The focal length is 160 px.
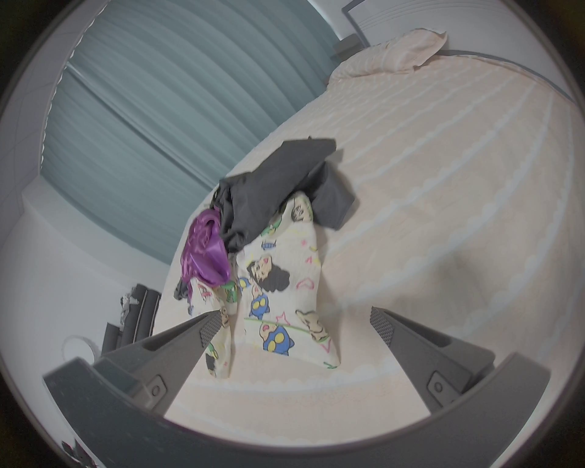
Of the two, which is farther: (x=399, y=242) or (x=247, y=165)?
(x=247, y=165)

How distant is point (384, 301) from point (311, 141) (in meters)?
0.289

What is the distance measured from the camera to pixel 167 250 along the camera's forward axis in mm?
1864

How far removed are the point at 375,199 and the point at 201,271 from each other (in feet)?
0.985

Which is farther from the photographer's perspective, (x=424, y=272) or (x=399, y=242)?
(x=399, y=242)

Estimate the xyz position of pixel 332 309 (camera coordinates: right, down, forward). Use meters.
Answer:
(0.046, 0.086, 0.168)

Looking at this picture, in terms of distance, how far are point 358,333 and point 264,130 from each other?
148.1cm

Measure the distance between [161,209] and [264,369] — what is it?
2.000 m

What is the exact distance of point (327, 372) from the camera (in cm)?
13.0

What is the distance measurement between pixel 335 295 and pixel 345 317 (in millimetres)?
29

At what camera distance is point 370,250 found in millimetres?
176

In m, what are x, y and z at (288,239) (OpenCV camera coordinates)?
(-0.005, 0.007, 0.202)

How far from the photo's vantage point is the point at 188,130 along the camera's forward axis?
1.027 metres

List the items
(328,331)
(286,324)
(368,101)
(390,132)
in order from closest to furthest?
(328,331) → (286,324) → (390,132) → (368,101)

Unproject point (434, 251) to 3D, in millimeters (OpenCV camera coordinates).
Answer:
(145, 18, 127)

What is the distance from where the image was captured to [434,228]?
0.136 meters

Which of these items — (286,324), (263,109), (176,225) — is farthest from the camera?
(176,225)

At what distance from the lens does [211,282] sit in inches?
9.96

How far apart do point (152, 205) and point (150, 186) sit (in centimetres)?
24.0

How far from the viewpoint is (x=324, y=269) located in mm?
203

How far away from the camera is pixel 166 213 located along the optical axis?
59.84 inches

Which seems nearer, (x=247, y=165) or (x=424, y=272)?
(x=424, y=272)

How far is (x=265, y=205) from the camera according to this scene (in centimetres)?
23.4
